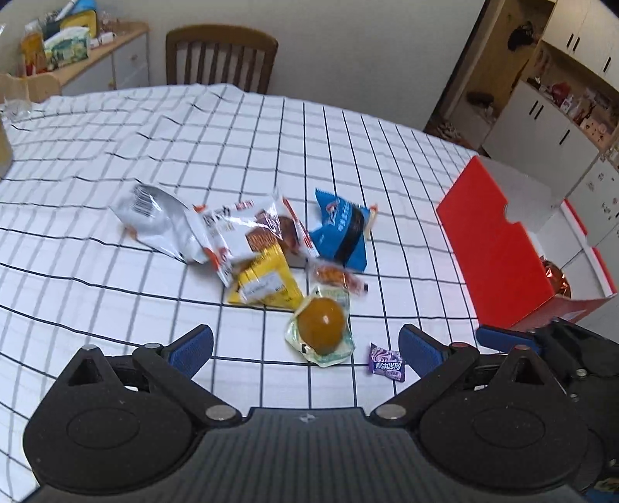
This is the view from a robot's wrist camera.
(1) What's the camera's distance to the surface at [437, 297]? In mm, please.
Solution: 284 mm from the camera.
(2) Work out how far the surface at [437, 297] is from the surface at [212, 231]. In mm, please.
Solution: I get 232 mm.
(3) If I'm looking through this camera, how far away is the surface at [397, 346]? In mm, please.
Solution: Depth: 242 mm.
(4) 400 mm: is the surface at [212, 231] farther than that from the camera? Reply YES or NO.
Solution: NO.
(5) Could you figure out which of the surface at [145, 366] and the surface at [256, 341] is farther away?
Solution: The surface at [256, 341] is deeper.
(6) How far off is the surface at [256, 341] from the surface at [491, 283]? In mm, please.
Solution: About 245 mm apart.
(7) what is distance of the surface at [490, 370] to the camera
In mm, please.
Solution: Around 73 mm.
